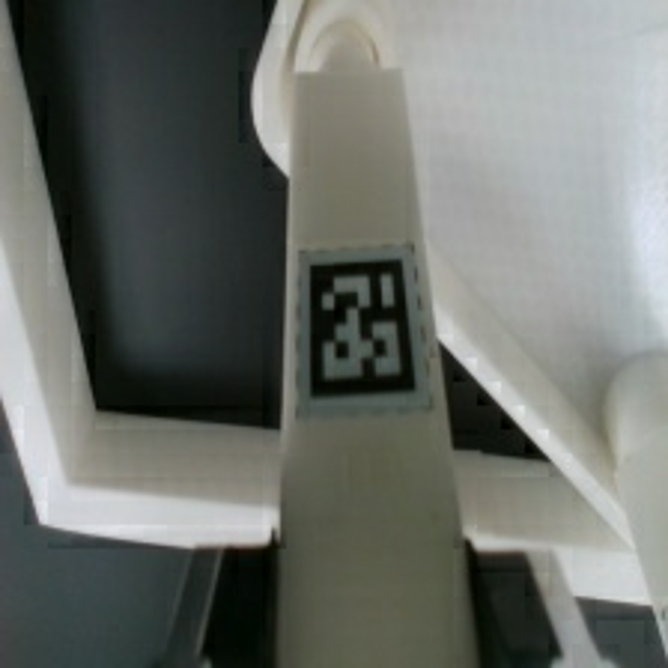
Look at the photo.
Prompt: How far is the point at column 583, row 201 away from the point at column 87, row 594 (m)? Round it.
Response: 0.32m.

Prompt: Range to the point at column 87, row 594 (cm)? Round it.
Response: 31cm.

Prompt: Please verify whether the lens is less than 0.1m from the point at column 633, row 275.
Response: No.

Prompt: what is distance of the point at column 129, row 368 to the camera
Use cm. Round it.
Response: 24cm.

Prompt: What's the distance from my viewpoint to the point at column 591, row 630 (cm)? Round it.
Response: 29cm.

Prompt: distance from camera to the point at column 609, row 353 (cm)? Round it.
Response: 22cm.

